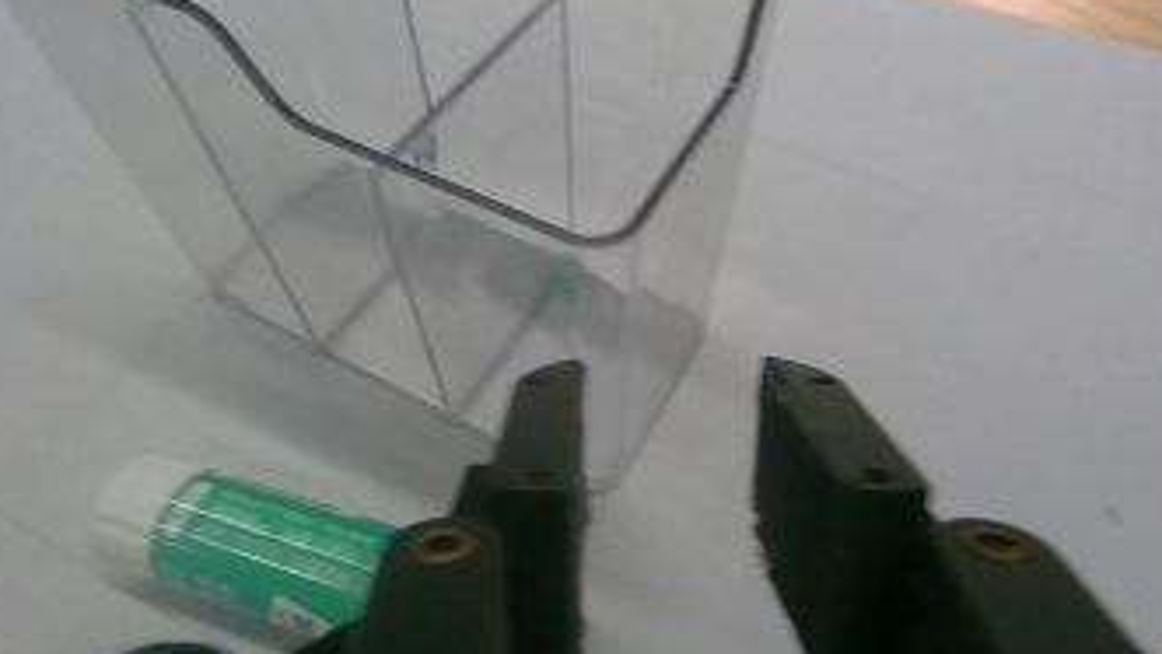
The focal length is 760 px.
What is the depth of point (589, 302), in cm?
11.9
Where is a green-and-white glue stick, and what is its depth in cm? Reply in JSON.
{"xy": [274, 554], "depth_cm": 14.3}
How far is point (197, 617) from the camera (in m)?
0.162
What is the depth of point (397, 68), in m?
0.245
